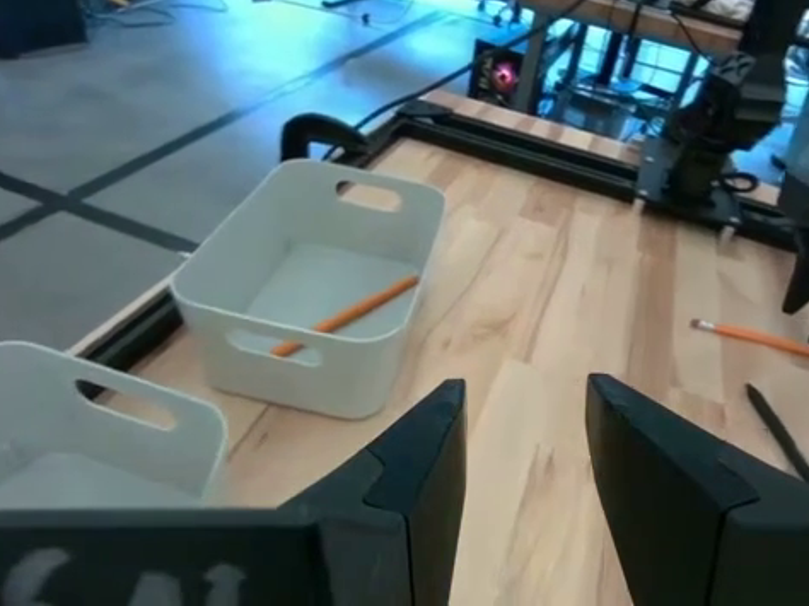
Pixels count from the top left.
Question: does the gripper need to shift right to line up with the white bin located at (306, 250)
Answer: no

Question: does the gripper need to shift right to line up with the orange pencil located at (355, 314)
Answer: no

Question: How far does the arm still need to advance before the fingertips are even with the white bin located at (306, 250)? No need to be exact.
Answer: Approx. 0.38 metres.

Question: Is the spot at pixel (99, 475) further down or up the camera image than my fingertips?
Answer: Down.

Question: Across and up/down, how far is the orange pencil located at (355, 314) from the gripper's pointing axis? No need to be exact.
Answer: Left: 0.10 metres and down: 0.10 metres.

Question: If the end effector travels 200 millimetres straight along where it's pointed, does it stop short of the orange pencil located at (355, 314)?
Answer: yes

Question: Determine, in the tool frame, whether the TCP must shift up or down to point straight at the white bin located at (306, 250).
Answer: Down.

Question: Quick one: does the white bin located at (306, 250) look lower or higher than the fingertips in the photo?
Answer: Higher.

